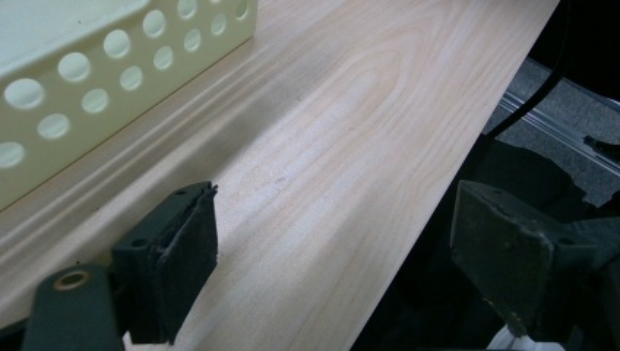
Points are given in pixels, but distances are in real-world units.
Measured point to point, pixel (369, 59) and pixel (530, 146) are 46.8 inches apart.
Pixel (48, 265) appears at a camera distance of 4.0 inches.
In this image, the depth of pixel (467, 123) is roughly 6.5 inches.
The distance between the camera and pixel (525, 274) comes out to 2.6 inches.
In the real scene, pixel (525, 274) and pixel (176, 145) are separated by 4.9 inches, point to point.
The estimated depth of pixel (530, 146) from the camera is 43.6 inches.
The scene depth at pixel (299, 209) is 5.0 inches.
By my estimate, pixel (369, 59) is 7.0 inches from the camera.
